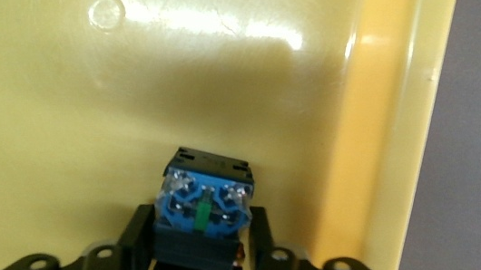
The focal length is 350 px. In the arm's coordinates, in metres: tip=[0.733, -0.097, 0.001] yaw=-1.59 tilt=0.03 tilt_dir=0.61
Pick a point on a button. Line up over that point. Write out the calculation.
Button: pixel (204, 205)
Where the gripper would land: (203, 227)
Offset right in the picture ≈ 0.004 m
Offset up in the picture ≈ 0.024 m
Picture right, in the arm's axes = (cos(yaw), sin(yaw)) = (cos(-1.59), sin(-1.59)) = (-0.019, -1.000)
Picture up, in the arm's axes = (-sin(yaw), cos(yaw)) = (1.000, -0.019)
Move = offset right · picture right + offset up · picture up = 0.004 · (-0.019, -1.000) + 0.024 · (1.000, -0.019) = (0.024, -0.004) m
New position = tip + move = (0.733, -0.097) + (0.024, -0.004) = (0.757, -0.101) m
Distance to move = √(0.024² + (-0.004)²) = 0.024 m
Lined up before moving (within 0.02 m)? 0.024 ≥ 0.02, so no
